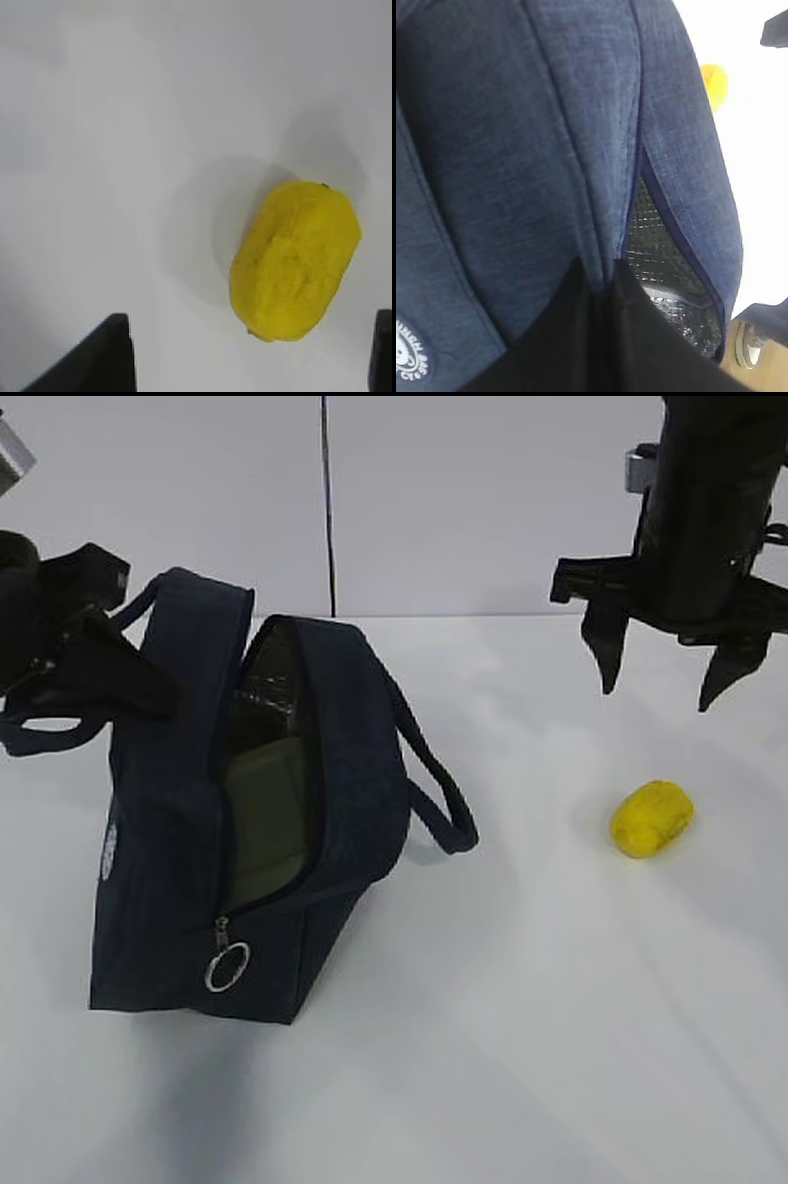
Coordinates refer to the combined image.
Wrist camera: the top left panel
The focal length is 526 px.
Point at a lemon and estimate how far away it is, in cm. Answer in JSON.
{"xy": [294, 261], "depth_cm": 21.3}
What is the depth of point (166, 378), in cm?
26.0
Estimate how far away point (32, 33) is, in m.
0.24
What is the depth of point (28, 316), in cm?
25.4
